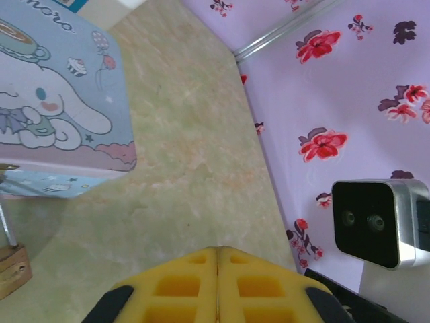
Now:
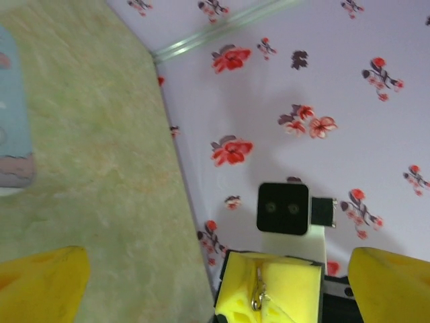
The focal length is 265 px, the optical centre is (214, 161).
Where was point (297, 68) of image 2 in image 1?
[402, 42]
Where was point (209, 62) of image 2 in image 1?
[293, 52]
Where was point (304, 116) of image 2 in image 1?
[414, 98]
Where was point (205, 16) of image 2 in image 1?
[288, 5]
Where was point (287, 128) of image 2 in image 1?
[390, 114]
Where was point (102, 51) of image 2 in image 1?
[189, 54]
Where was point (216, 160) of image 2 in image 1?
[304, 155]
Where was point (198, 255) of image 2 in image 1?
[288, 254]
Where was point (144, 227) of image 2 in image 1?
[232, 220]
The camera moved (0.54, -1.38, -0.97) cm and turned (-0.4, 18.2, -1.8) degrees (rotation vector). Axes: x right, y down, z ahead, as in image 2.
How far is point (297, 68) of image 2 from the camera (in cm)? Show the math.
Match in image 1: (402, 42)
Lens distortion: small
With the camera's turn undone = (402, 42) rotated by (0.4, -18.2, 1.8) degrees = (299, 62)
Shift in y = 62 − 68 = -6 px, too small to triangulate
Estimated depth ≈ 72.2 cm
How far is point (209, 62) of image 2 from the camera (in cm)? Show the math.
Match in image 1: (293, 52)
Lens distortion: small
With the camera's turn undone = (293, 52) rotated by (0.4, -18.2, 1.8) degrees = (210, 56)
Shift in y = 56 − 62 = -6 px, too small to triangulate
Estimated depth ≈ 79.2 cm
